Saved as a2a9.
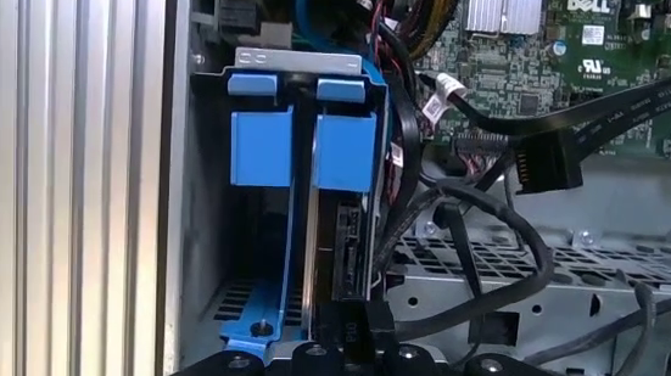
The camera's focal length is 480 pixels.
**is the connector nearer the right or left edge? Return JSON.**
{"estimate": "right"}

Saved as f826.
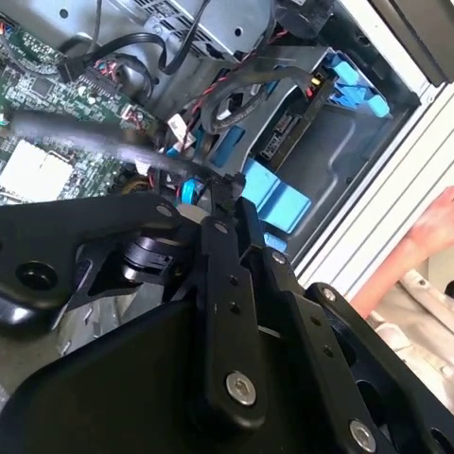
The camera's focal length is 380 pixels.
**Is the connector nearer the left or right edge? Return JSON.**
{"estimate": "left"}

